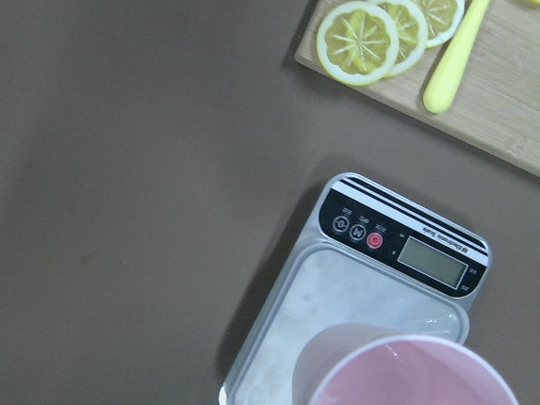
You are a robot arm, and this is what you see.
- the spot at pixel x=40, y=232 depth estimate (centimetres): 32.0
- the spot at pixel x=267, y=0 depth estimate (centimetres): 32.2
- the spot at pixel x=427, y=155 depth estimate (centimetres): 34.8
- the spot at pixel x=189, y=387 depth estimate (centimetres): 34.3
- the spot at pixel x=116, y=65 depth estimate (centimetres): 31.5
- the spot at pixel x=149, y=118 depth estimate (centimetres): 32.1
